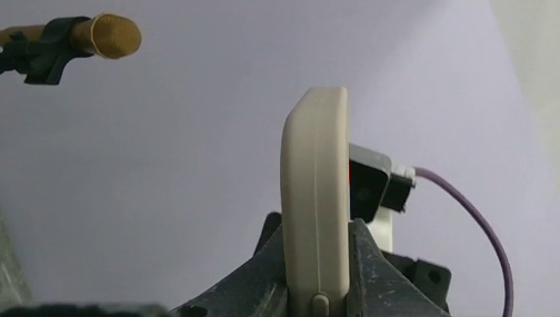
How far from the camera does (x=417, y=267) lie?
0.849 ft

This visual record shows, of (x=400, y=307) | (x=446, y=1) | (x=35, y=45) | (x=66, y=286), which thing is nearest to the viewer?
(x=400, y=307)

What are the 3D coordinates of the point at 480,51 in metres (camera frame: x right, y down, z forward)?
(0.363, -0.194, 0.828)

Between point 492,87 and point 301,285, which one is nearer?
point 301,285

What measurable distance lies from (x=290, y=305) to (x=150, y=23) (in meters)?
0.80

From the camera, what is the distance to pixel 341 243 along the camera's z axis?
0.09 meters

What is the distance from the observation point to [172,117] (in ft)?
2.65

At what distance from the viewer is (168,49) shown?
0.82 meters

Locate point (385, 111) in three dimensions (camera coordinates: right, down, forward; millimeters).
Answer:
(183, -81, 814)

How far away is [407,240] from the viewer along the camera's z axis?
81.8cm

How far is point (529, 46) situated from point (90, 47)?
75.8 centimetres

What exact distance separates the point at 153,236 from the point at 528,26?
778 millimetres

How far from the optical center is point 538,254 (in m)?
0.81

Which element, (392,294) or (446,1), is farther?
(446,1)

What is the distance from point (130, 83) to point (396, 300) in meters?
0.79

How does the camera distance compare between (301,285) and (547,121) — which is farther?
(547,121)

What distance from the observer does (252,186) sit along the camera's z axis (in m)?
0.80

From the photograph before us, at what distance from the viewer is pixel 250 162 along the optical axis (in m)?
0.80

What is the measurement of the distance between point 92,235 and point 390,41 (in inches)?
22.84

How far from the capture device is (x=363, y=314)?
7.5cm

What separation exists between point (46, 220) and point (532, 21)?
36.32 inches

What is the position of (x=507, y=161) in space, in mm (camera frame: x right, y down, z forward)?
(409, 6, 814)

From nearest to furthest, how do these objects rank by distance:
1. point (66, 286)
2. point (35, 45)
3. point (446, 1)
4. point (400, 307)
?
point (400, 307), point (35, 45), point (66, 286), point (446, 1)
